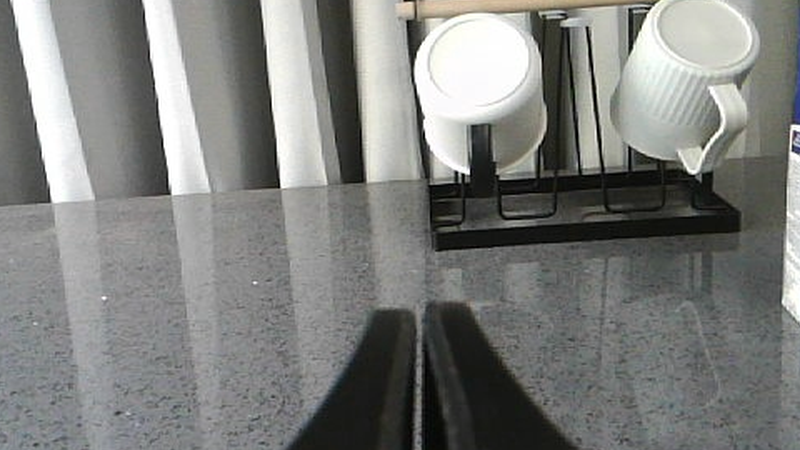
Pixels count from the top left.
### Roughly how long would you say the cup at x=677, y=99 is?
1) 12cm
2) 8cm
1

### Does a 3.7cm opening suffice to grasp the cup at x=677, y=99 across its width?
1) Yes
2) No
2

